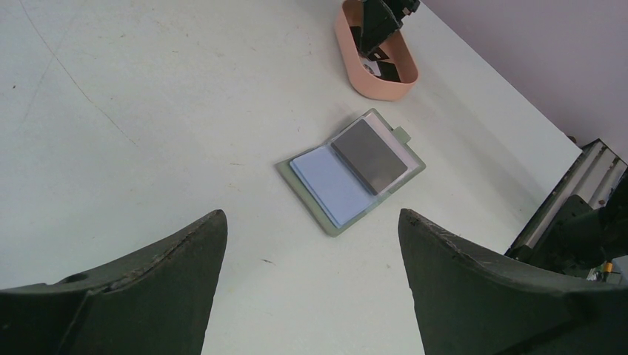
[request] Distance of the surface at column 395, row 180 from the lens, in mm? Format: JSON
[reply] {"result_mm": 379}
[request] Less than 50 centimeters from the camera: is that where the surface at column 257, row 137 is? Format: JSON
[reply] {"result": true}
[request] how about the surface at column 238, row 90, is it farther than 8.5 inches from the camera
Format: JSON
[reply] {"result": true}
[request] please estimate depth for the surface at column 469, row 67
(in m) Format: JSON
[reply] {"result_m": 0.615}
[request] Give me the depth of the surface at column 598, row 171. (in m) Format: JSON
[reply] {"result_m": 0.567}
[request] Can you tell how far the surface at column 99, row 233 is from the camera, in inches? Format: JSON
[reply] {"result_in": 11.0}
